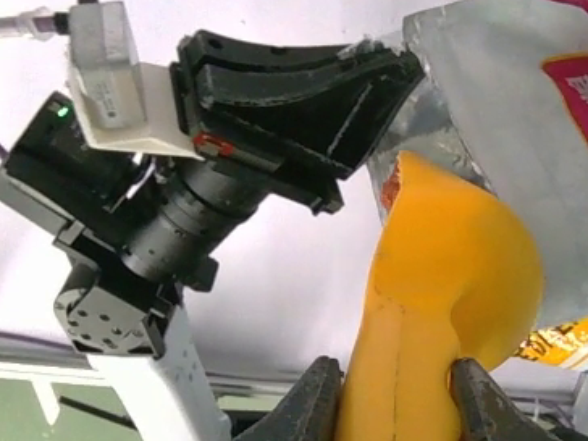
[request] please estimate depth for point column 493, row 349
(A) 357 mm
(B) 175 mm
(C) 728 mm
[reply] (B) 175 mm
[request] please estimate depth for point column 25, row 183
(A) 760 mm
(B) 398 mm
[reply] (B) 398 mm
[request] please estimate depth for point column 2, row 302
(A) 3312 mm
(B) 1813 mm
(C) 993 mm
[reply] (C) 993 mm
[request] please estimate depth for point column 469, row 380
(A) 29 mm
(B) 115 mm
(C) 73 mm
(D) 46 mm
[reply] (B) 115 mm
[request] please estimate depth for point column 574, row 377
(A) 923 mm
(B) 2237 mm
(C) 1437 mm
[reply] (A) 923 mm
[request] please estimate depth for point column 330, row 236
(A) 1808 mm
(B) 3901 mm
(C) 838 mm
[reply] (C) 838 mm
